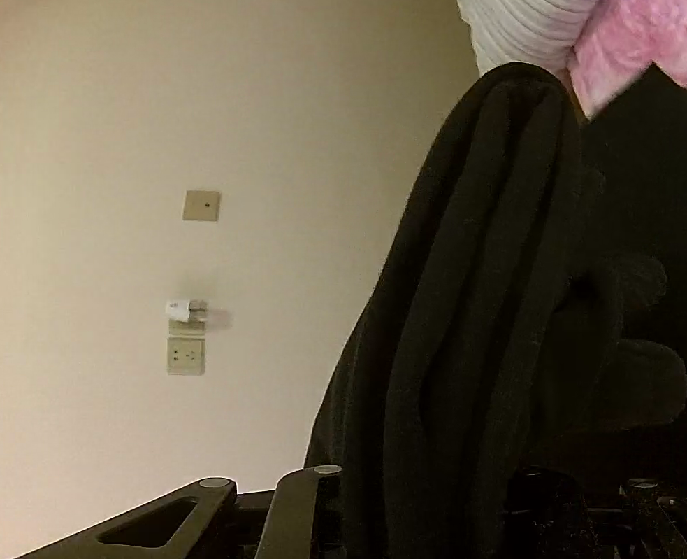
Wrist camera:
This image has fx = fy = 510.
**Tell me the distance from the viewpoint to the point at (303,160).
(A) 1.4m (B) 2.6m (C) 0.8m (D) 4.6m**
A

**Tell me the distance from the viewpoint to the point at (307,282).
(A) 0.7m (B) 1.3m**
B

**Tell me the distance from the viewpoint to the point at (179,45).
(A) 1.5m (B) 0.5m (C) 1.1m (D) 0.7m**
A

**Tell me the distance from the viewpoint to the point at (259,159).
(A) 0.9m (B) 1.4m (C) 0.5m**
B

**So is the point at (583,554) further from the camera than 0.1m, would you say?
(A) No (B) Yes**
A

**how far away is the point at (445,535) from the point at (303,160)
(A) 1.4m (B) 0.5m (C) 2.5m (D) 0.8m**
A

